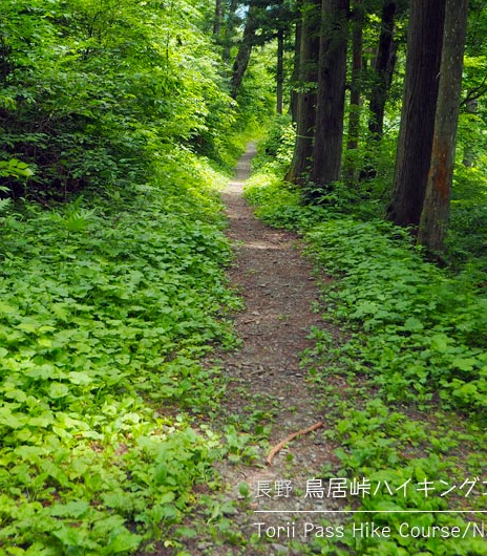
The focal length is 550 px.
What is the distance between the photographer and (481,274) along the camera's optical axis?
6.94 metres

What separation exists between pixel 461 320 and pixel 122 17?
34.8ft

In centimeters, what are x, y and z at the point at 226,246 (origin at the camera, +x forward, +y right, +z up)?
(946, -29, 55)

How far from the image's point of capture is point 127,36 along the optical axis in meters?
12.8

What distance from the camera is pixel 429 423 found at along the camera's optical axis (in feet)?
14.0

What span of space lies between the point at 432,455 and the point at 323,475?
0.77m

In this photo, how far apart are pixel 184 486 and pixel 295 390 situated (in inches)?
67.7

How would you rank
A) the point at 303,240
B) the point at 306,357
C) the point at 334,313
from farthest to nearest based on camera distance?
the point at 303,240 > the point at 334,313 > the point at 306,357

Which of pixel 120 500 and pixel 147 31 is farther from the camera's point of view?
pixel 147 31

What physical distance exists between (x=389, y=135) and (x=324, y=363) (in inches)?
465

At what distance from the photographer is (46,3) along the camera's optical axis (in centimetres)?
965

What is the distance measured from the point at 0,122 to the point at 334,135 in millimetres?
7036

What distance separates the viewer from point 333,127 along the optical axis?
12.5m

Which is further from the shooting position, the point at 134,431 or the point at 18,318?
the point at 18,318

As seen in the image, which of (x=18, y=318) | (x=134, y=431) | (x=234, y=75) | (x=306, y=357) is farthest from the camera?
(x=234, y=75)

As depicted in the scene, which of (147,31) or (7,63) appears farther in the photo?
(147,31)

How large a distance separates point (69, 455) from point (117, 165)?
833cm

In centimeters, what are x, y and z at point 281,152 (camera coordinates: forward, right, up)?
(2340, 166, 538)

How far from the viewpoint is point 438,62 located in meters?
8.92

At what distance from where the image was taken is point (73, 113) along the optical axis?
10.5 m

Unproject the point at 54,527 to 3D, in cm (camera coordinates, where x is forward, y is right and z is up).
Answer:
(290, -98, -130)

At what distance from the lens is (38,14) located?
375 inches

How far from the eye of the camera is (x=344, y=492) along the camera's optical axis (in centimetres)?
351
